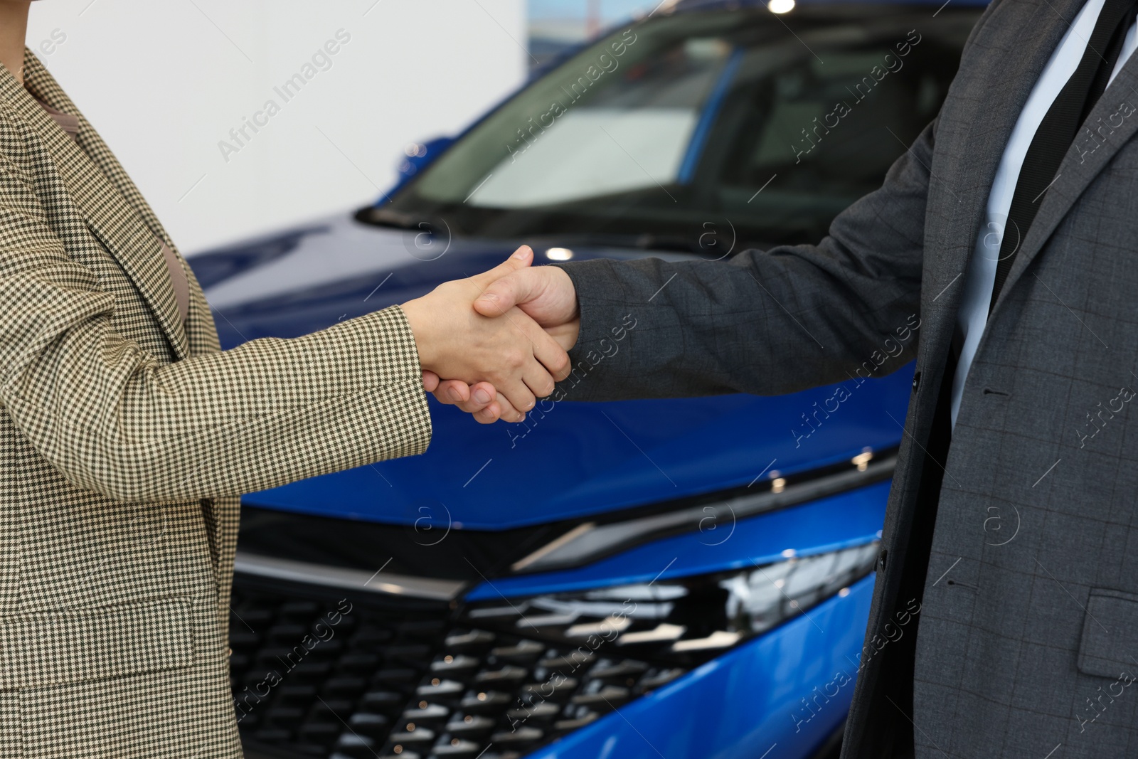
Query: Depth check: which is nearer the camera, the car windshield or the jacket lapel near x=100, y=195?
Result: jacket lapel
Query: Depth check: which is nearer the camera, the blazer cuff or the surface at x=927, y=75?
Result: blazer cuff
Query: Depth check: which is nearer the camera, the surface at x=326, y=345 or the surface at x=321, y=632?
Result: surface at x=326, y=345
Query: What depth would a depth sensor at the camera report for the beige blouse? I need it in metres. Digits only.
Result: 1.30
